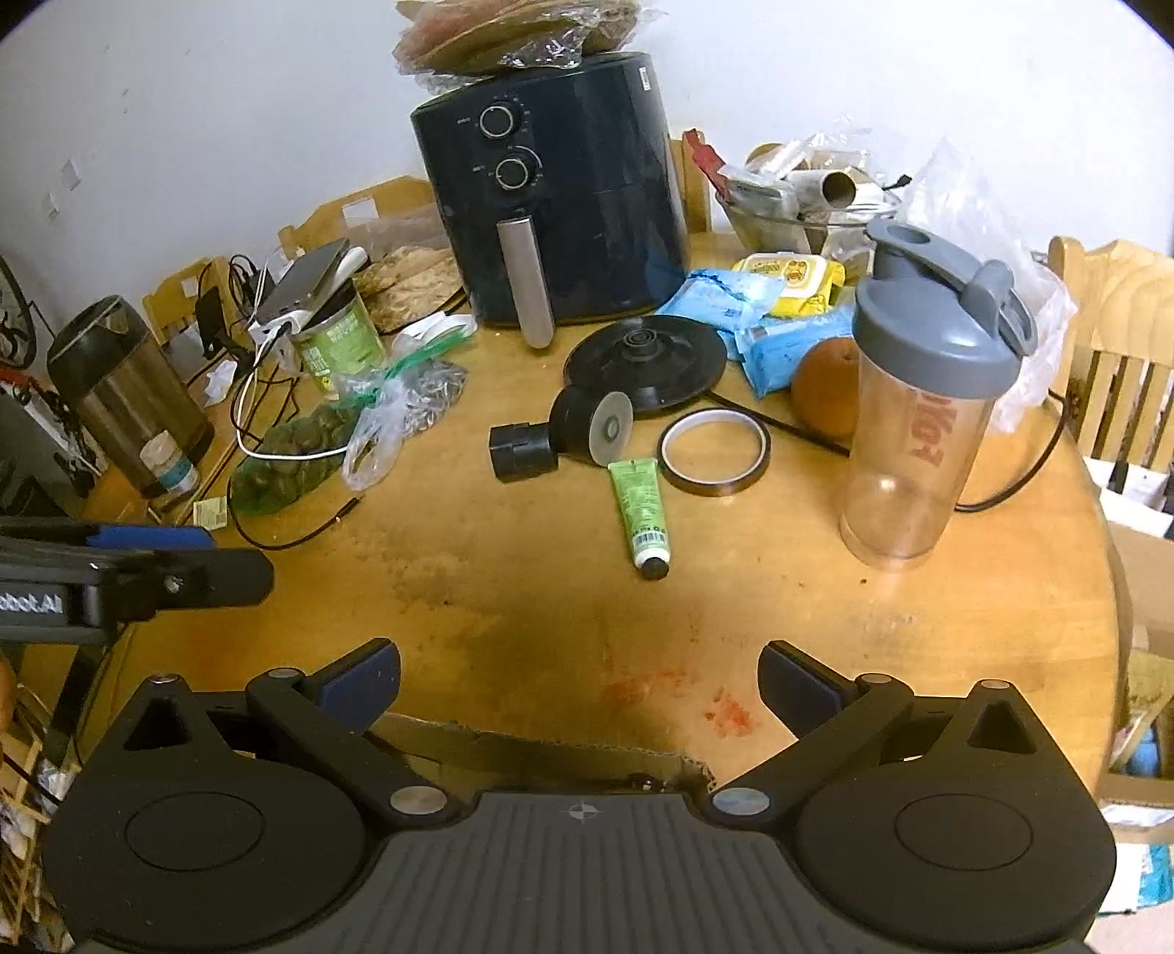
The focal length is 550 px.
what is distance of the tape roll at (715, 415) to the camera
Report lengths in m. -> ~0.419 meters.
Find the distance between the grey lid at (943, 319) and the camera. Report lengths in m. -> ~0.183 meters.
The tape roll at (715, 415) — how wide is it in reality, in m? -> ~0.084 meters.
